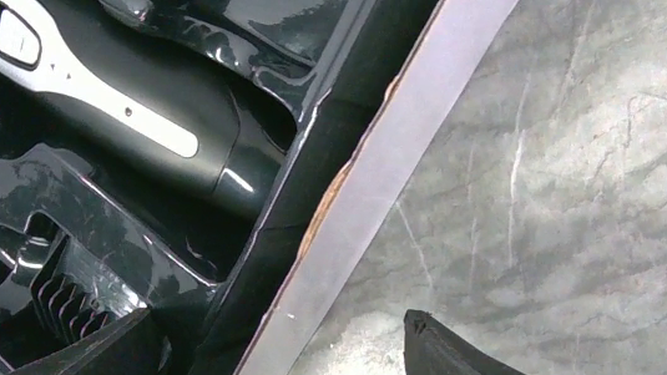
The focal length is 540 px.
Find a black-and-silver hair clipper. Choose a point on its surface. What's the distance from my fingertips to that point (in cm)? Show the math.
Where the fingertips would meet: at (279, 319), depth: about 14.9 cm
Black-and-silver hair clipper: at (141, 92), depth: about 13.6 cm
Forward = object depth - fingertip depth = 13.6 - 14.9 = -1.3 cm
Right of the fingertips: about -3.4 cm
Down from the fingertips: about -5.9 cm
Straight-line distance = sqrt(forward^2 + right^2 + down^2) = sqrt((-1.3)^2 + (-3.4)^2 + (-5.9)^2) = 6.9 cm
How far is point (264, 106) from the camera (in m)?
0.139
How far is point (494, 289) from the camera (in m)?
0.151
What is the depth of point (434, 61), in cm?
14.0
